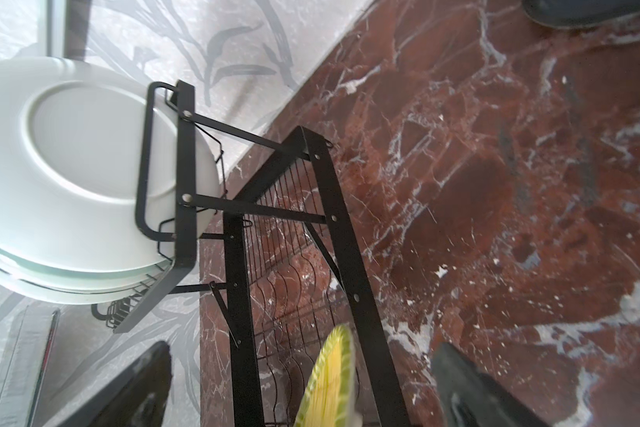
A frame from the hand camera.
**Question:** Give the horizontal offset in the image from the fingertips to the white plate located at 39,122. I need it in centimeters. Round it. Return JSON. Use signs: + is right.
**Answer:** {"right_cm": -19}

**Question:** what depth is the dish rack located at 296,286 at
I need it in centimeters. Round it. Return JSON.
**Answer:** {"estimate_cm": 46}

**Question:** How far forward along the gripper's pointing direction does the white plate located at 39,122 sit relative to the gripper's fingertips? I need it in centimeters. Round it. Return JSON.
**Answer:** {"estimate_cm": 13}

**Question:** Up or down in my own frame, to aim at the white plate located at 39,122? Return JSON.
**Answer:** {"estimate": "up"}

